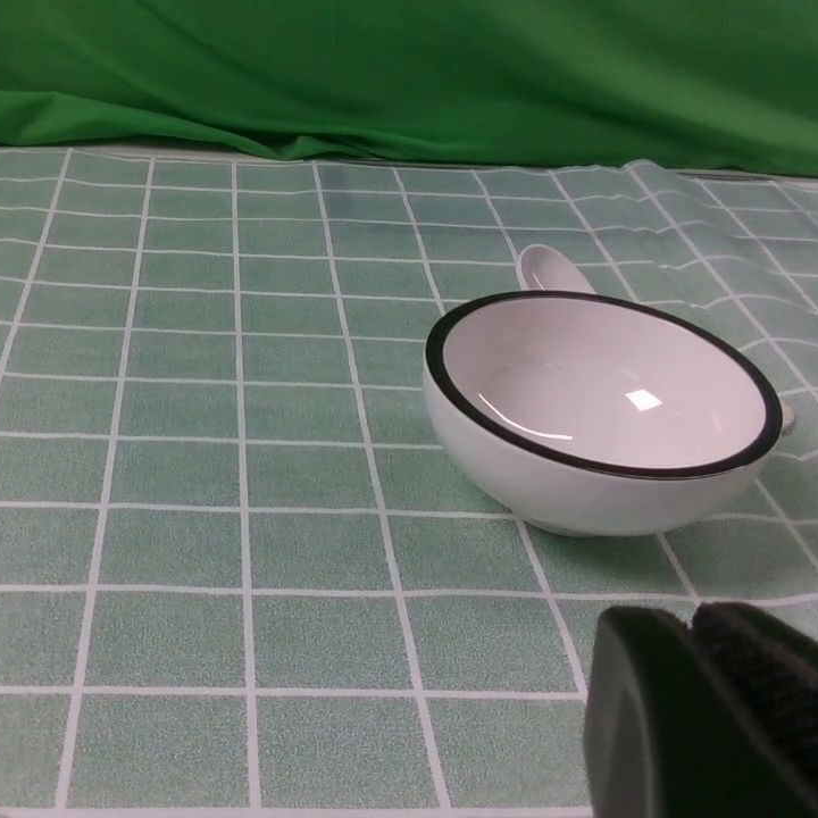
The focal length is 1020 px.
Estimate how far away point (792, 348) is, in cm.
45.5
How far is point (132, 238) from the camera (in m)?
0.513
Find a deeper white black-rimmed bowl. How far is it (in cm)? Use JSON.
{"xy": [600, 414], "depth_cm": 37.2}
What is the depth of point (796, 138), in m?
0.636
